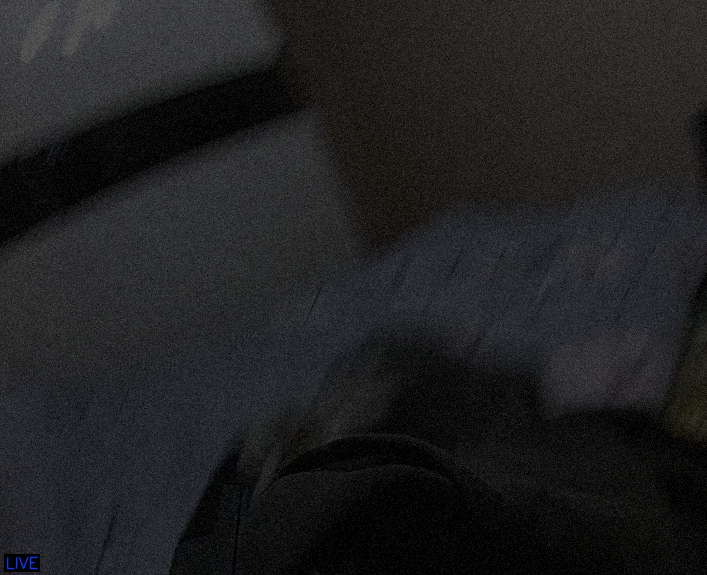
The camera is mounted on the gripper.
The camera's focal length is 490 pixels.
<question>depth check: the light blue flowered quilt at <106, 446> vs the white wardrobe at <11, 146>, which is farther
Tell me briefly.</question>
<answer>The white wardrobe is deeper.</answer>
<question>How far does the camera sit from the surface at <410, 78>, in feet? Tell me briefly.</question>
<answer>I'd estimate 8.8 feet.</answer>
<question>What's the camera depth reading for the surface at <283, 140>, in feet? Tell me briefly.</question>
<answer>It's about 5.8 feet away.</answer>
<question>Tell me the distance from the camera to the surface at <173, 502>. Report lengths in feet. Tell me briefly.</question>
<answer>It's roughly 2.4 feet from the lens.</answer>
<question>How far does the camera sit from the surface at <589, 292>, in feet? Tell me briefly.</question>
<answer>I'd say 2.9 feet.</answer>
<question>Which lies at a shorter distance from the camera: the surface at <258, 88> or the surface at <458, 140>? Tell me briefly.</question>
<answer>I'd say the surface at <258, 88>.</answer>
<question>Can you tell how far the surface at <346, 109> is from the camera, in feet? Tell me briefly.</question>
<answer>10.5 feet.</answer>
